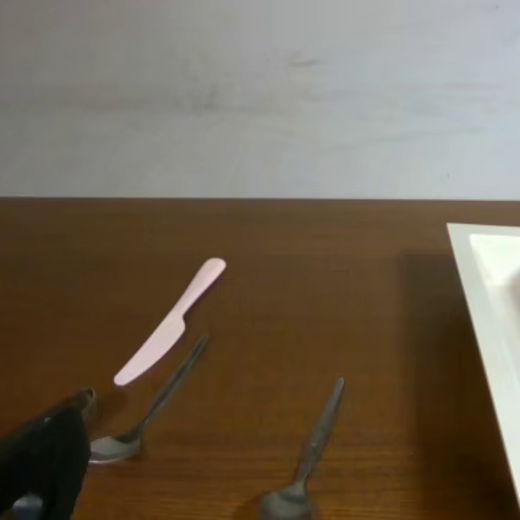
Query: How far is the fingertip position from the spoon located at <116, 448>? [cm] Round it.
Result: From the end effector fingertips to the spoon located at <116, 448> it is 23 cm.
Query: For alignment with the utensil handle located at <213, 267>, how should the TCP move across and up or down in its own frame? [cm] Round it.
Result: In the end effector's frame, pointing the fingers straight at the utensil handle located at <213, 267> calls for a shift of 10 cm to the left and 14 cm down.
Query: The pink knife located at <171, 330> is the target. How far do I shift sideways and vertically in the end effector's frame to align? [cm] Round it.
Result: The sideways and vertical offset from the gripper's axis to the pink knife located at <171, 330> is 11 cm to the left and 15 cm down.
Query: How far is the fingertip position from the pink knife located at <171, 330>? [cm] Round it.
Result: From the end effector fingertips to the pink knife located at <171, 330> it is 31 cm.
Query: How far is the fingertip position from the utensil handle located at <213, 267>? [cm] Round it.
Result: From the end effector fingertips to the utensil handle located at <213, 267> it is 38 cm.
